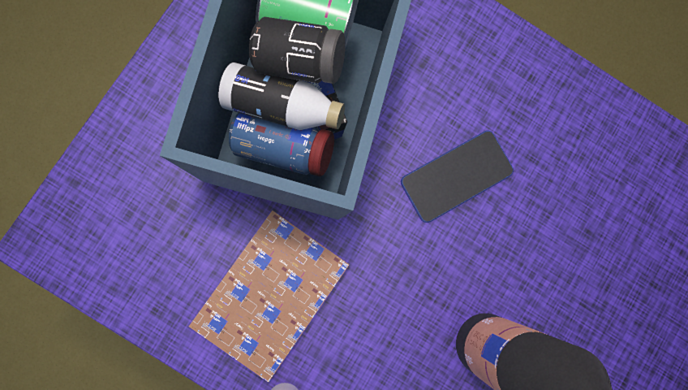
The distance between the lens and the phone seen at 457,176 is 29 inches.
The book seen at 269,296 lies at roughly 28 inches from the camera.
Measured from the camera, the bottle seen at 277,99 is 23 inches away.
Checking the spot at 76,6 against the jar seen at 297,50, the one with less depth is the jar seen at 297,50.
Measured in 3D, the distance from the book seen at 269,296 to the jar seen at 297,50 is 13 inches.
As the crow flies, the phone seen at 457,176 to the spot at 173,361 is 19 inches.
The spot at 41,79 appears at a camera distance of 54 inches.
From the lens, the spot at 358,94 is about 30 inches away.
